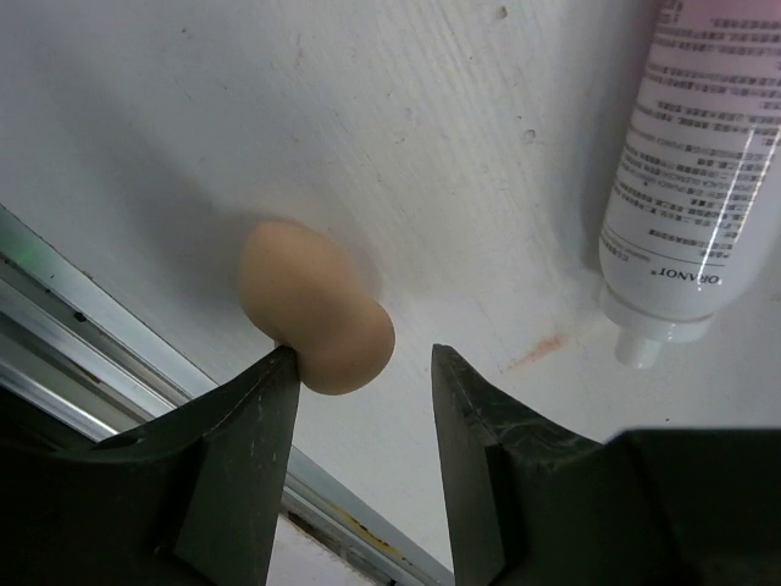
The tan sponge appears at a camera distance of 0.126 meters.
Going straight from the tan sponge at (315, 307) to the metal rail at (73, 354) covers 0.100 meters.
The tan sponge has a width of 0.032 meters.
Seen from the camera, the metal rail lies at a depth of 0.166 meters.
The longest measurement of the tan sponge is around 0.056 meters.
